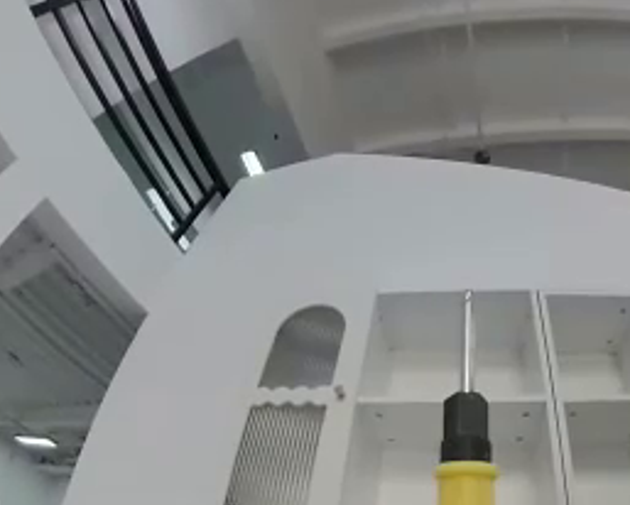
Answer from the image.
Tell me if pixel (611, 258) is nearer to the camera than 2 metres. Yes.
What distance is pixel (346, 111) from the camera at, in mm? Roughly 5116 millimetres.
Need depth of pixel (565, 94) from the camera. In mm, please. About 4006 millimetres.
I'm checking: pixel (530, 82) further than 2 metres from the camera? Yes.
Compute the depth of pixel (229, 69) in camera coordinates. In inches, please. I'd estimate 173.9 inches.
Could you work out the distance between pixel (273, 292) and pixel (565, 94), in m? About 4.475 metres.
